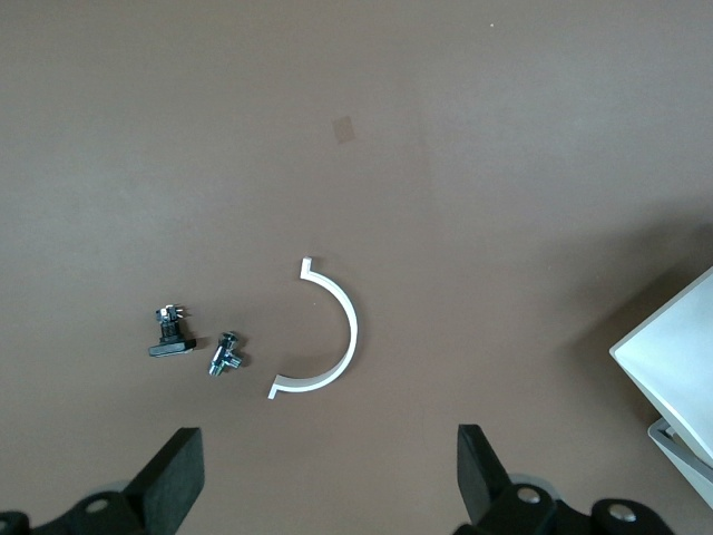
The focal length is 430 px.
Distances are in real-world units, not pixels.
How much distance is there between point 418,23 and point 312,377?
468 mm

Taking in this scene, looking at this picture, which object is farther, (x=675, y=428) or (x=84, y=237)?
(x=84, y=237)

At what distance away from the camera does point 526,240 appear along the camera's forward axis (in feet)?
1.806

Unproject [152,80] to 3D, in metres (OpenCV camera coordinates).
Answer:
(-0.262, -0.241, 0.539)

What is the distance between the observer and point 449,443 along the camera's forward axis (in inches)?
23.37

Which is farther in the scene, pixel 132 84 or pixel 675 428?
pixel 132 84

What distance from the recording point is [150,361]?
59.4cm

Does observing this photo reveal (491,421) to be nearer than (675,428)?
No

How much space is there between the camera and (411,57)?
523mm

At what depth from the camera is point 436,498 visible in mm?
606

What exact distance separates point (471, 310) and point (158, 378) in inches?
17.26

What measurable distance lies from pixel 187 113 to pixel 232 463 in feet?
1.572

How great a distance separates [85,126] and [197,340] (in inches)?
12.30

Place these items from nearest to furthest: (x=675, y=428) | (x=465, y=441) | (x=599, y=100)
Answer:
(x=465, y=441) < (x=675, y=428) < (x=599, y=100)

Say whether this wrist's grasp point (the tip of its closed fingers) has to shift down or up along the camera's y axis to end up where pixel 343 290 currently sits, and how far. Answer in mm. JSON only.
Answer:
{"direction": "up", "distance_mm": 39}

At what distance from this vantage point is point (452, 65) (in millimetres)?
523

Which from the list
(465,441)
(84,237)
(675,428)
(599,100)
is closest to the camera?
(465,441)

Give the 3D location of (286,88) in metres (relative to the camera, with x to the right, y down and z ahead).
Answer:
(-0.091, -0.228, 0.534)

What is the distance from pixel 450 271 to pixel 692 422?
1.077 ft

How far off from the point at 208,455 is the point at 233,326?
0.195 meters

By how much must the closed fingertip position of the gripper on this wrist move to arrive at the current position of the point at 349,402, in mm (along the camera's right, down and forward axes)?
(-4, 116, 426)

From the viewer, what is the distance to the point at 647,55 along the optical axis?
1.683 feet

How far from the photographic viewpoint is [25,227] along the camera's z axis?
0.573 metres

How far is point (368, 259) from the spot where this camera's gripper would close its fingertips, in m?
0.406

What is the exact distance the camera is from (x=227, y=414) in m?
0.600

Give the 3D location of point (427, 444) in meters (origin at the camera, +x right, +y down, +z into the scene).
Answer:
(0.093, 0.237, 0.595)

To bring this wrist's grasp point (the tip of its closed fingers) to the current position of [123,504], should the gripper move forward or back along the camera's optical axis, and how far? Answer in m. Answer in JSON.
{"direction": "back", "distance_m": 0.060}
